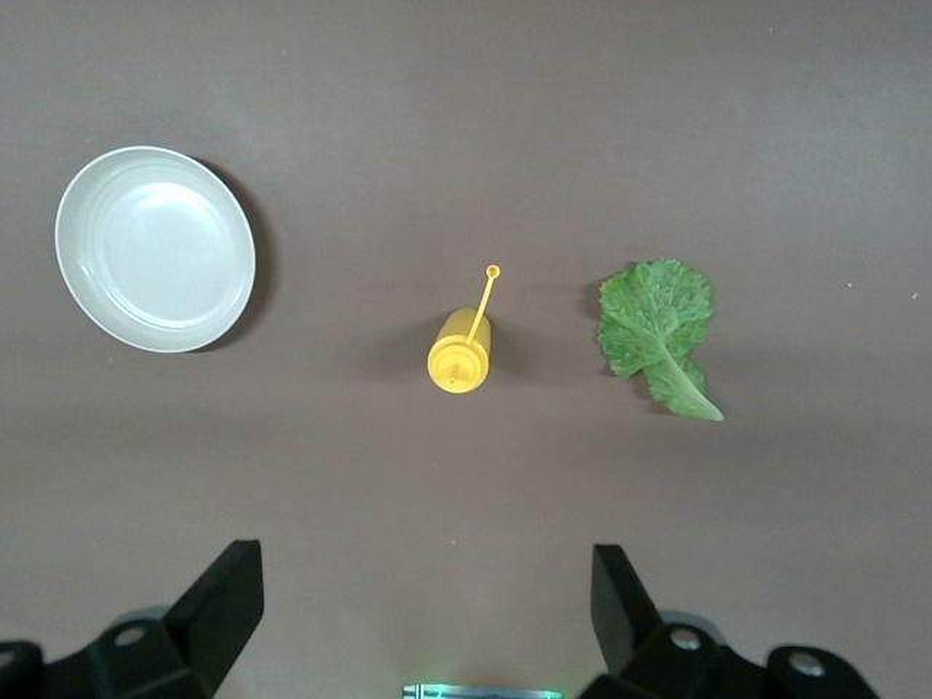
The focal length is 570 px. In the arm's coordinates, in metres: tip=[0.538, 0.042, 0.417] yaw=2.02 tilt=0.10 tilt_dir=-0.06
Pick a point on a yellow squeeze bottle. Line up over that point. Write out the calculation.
Yellow squeeze bottle: at (457, 360)
Going straight down, the gripper lands at: (469, 358)
Error right in the picture ~ -0.009 m
Error up in the picture ~ -0.001 m
Picture right, in the arm's axes = (cos(yaw), sin(yaw)) = (cos(2.02), sin(2.02)) = (-0.434, 0.901)
Picture up, in the arm's axes = (-sin(yaw), cos(yaw)) = (-0.901, -0.434)
Move = error right * picture right + error up * picture up = -0.009 * (-0.434, 0.901) + (-0.001) * (-0.901, -0.434) = (0.005, -0.008) m
New position = tip + move = (0.538, 0.042) + (0.005, -0.008) = (0.543, 0.034) m
Distance to move = sqrt(0.005**2 + (-0.008)**2) = 0.009 m
Lined up already (within 0.02 m)? 0.009 < 0.02, so yes
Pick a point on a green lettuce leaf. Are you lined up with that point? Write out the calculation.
Green lettuce leaf: at (658, 312)
Going straight down, the gripper lands at: (469, 358)
Error right in the picture ~ 0.177 m
Error up in the picture ~ 0.017 m
Picture right, in the arm's axes = (cos(yaw), sin(yaw)) = (cos(2.02), sin(2.02)) = (-0.434, 0.901)
Picture up, in the arm's axes = (-sin(yaw), cos(yaw)) = (-0.901, -0.434)
Move = error right * picture right + error up * picture up = 0.177 * (-0.434, 0.901) + 0.017 * (-0.901, -0.434) = (-0.092, 0.152) m
New position = tip + move = (0.538, 0.042) + (-0.092, 0.152) = (0.446, 0.194) m
Distance to move = sqrt((-0.092)**2 + 0.152**2) = 0.178 m
Lined up (within 0.02 m)? 0.178 >= 0.02, so no
